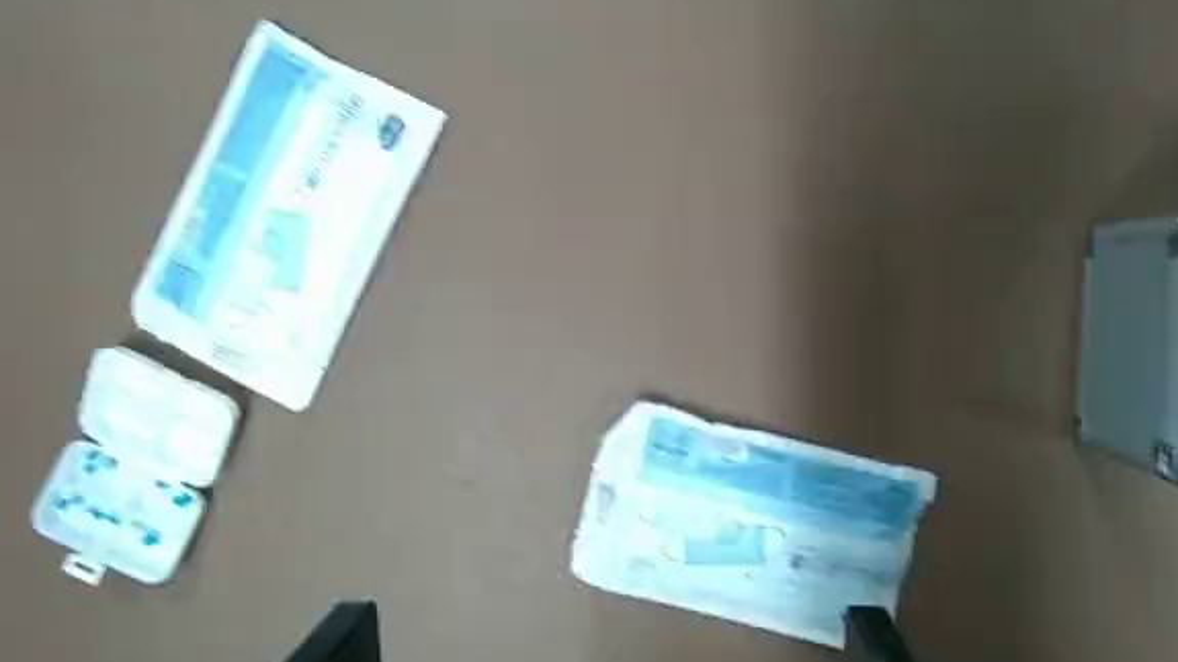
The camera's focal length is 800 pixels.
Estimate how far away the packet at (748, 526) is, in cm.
59.3
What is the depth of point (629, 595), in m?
0.600
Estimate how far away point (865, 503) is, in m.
0.579
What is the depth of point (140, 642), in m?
0.616
